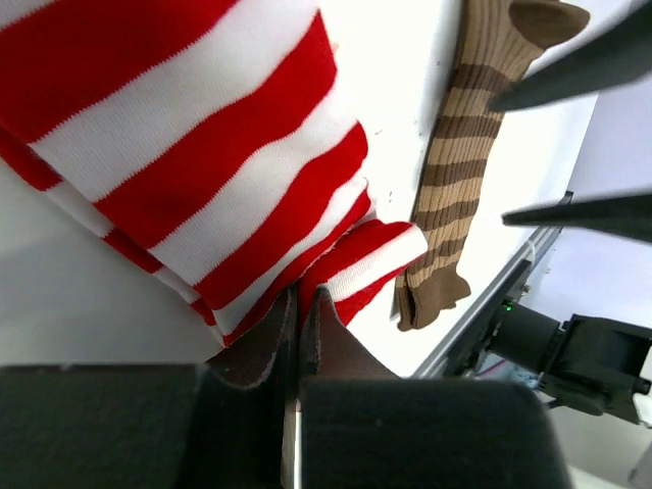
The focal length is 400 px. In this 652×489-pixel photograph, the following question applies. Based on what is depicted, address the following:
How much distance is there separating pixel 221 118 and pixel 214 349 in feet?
0.26

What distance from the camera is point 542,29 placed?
21.2 centimetres

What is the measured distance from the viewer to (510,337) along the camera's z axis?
419mm

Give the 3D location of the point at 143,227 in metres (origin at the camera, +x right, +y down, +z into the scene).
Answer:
(-0.044, -0.004, 0.095)

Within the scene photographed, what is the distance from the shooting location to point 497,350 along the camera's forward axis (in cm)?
43.1

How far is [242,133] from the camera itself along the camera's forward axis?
0.10 meters

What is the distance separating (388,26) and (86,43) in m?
0.11

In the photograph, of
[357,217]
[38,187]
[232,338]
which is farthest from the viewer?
[357,217]

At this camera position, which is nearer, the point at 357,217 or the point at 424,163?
the point at 357,217

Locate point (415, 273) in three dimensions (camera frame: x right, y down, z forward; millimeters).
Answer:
(50, 16, 222)

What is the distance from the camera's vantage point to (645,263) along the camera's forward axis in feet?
1.93

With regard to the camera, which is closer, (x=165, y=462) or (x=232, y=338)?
(x=165, y=462)

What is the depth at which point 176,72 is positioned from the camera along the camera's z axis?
0.282 ft

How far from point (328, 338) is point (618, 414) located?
0.40 m

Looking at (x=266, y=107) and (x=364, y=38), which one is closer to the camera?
(x=266, y=107)

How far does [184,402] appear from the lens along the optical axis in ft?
0.11

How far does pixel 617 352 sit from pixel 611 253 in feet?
1.08

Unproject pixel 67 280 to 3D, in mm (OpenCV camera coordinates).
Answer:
(-60, 8, 92)

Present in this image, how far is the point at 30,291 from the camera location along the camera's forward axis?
0.09 meters

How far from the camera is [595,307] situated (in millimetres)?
669

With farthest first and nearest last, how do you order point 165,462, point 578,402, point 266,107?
point 578,402 > point 266,107 > point 165,462

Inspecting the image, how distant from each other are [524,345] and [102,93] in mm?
437

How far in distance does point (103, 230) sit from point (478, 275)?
334mm
